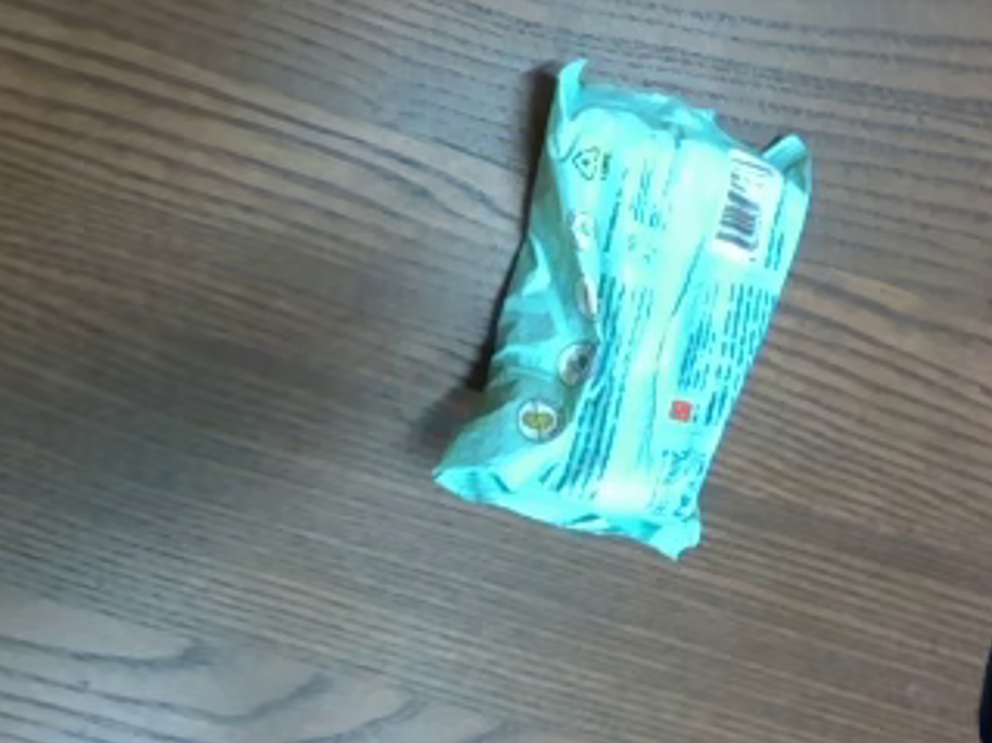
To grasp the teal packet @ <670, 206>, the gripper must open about 69 millimetres.
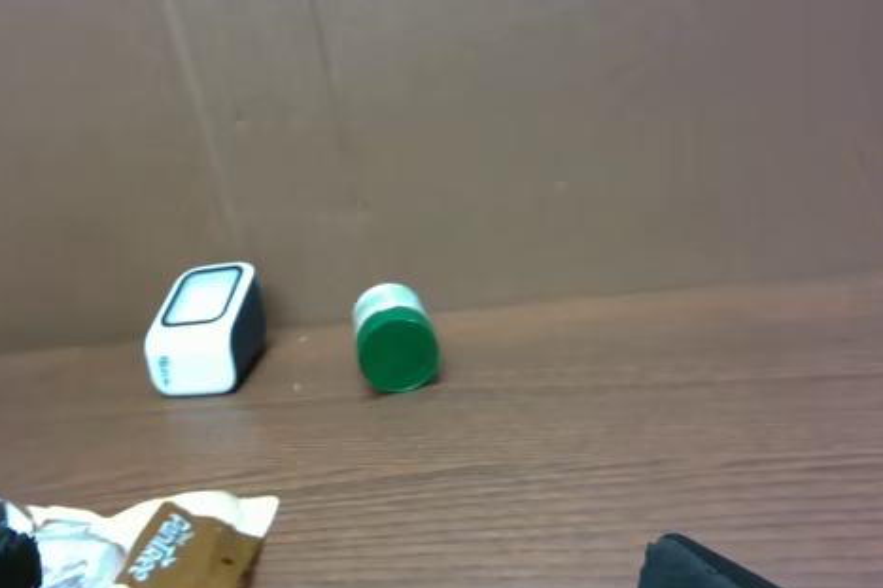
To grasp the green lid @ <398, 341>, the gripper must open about 62 millimetres.
